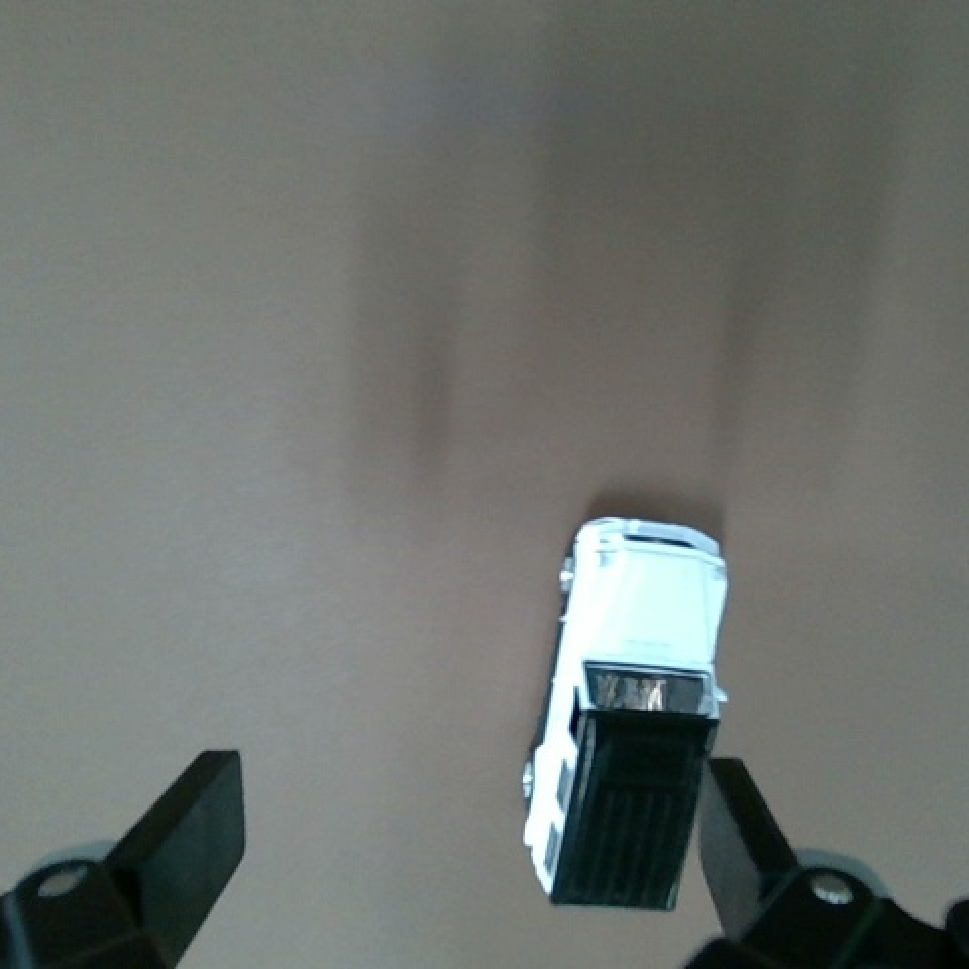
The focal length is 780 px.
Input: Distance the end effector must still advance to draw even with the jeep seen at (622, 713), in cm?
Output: approx. 7.5 centimetres
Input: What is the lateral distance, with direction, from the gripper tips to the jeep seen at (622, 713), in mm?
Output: right by 40 millimetres
